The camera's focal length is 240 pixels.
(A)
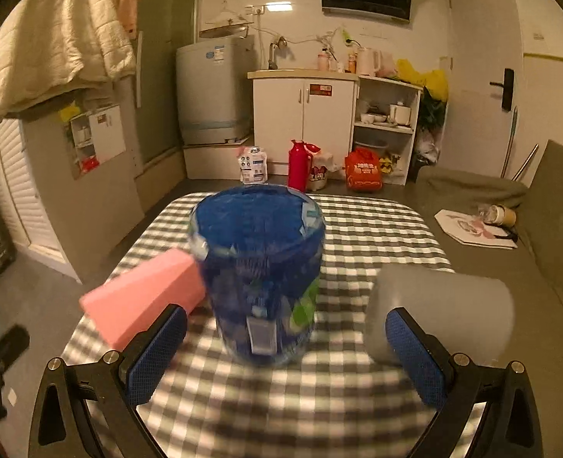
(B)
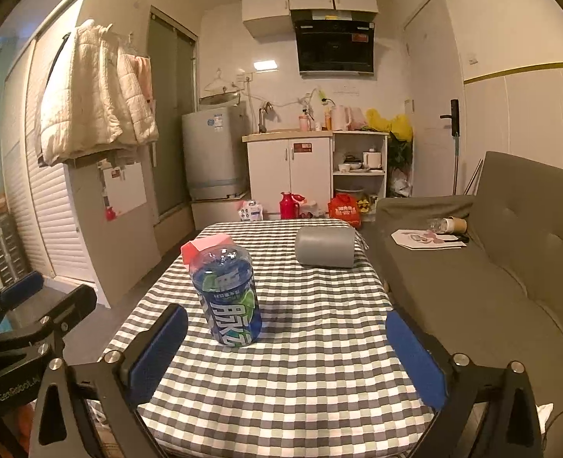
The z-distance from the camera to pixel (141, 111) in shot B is 98.5 cm.
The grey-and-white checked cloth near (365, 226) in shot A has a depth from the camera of 29.8 cm.
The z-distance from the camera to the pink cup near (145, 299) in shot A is 13.8 cm.
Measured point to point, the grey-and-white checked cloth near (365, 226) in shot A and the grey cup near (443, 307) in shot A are 19.3 cm apart.
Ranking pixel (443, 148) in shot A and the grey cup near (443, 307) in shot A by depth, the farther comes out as pixel (443, 148) in shot A.
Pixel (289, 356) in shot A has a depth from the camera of 14.4 cm.
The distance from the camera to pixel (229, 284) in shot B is 23.3 cm.
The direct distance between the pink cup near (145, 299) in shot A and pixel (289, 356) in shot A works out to 10.5 cm.
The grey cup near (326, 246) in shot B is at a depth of 39.7 cm.
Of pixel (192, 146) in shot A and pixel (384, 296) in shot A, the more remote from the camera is pixel (192, 146) in shot A.
